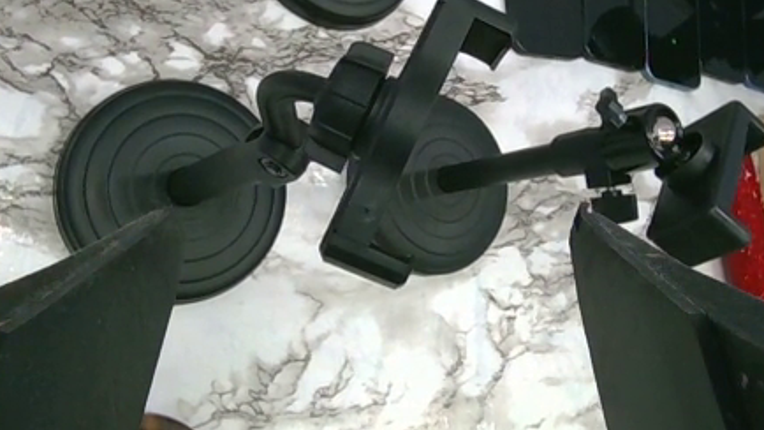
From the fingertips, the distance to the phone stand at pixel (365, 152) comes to 2.7 cm.
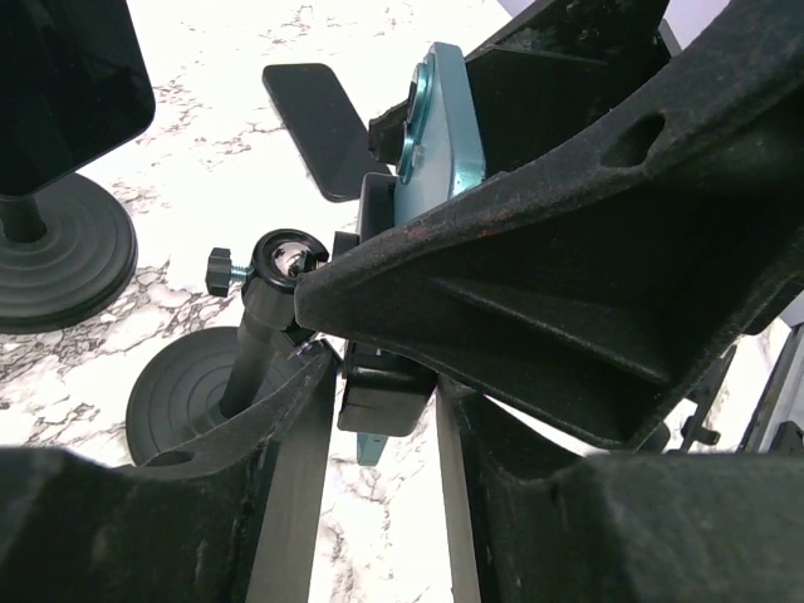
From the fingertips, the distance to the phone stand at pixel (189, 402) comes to 18.0 cm.
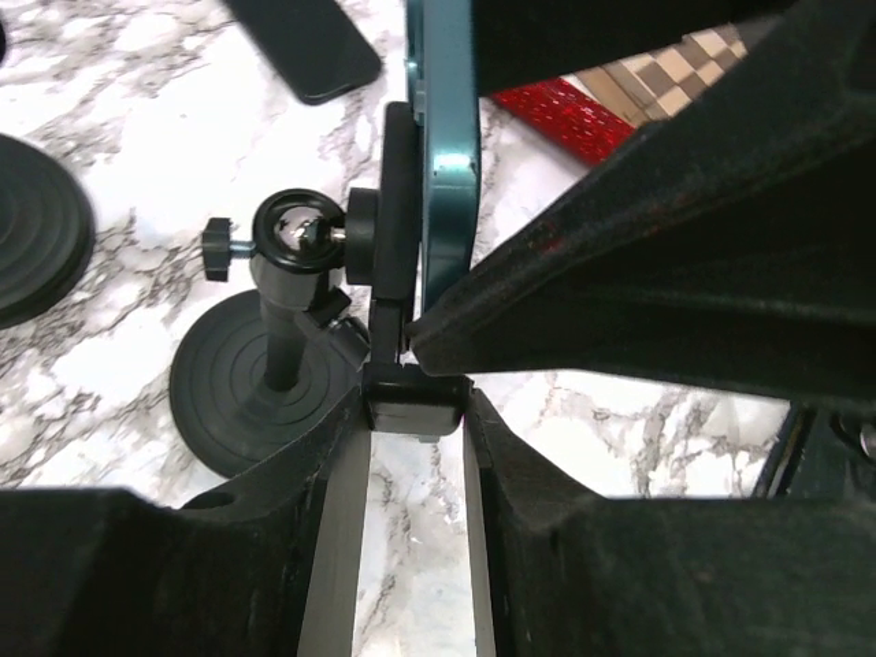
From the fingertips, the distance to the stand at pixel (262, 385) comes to 16.3 cm.
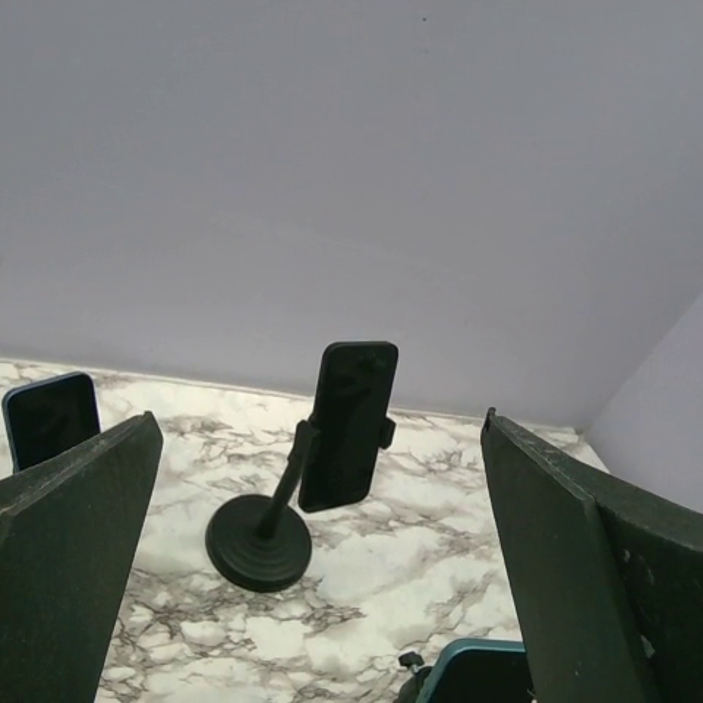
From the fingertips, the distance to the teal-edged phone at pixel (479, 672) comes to 22.5 cm.
